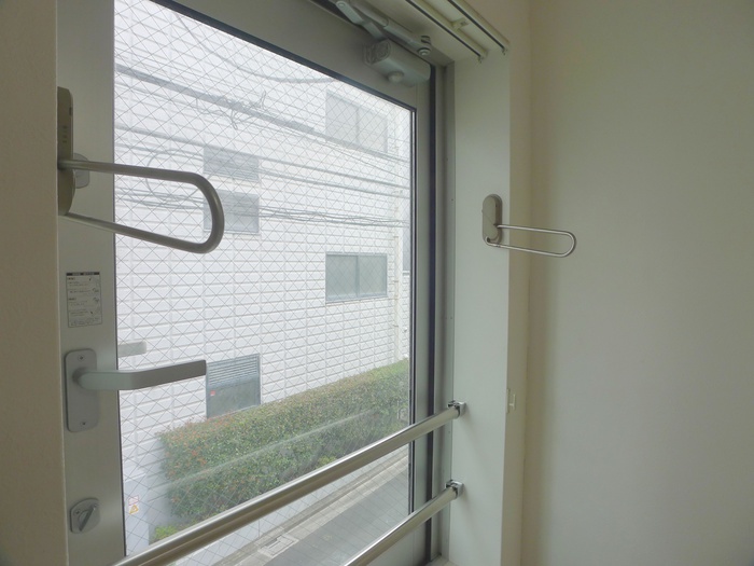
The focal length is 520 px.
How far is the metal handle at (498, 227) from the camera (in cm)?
102.0
